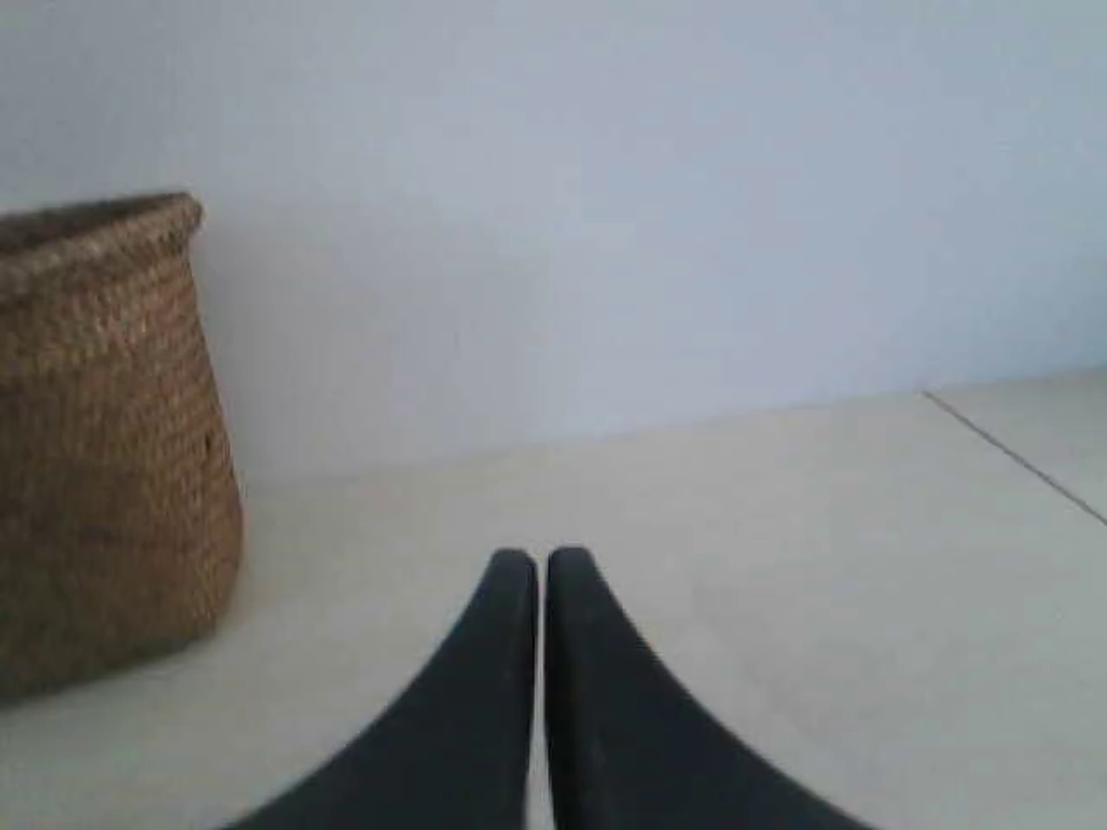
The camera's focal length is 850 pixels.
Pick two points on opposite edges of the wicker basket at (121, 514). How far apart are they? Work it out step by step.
Actual span ≈ 29.6 cm
Edges: (121, 199), (121, 666)
Span in the image = 666 - 199 = 467 px
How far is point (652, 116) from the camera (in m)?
0.60
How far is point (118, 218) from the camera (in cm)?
56.8
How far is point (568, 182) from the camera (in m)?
0.61
